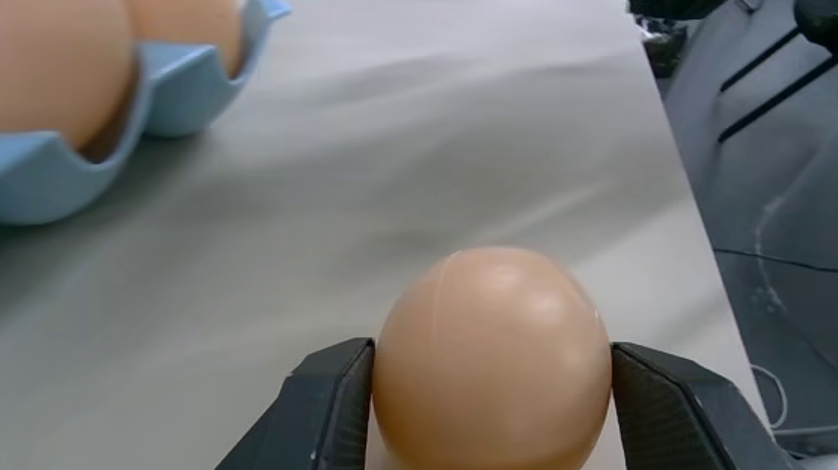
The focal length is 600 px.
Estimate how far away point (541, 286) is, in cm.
9.8
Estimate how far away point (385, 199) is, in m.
0.164
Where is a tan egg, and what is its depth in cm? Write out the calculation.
Position in the image: (492, 365)
Endpoints: (374, 381), (609, 381)
Apparent span = 609 - 374 = 235 px
Actual span ≈ 3.8 cm
Distance from the camera = focal length · actual span / apparent span = 600 · 3.8 / 235 = 9.7 cm
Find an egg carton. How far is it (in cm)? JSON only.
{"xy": [30, 178], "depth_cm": 11.2}
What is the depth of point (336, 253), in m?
0.148
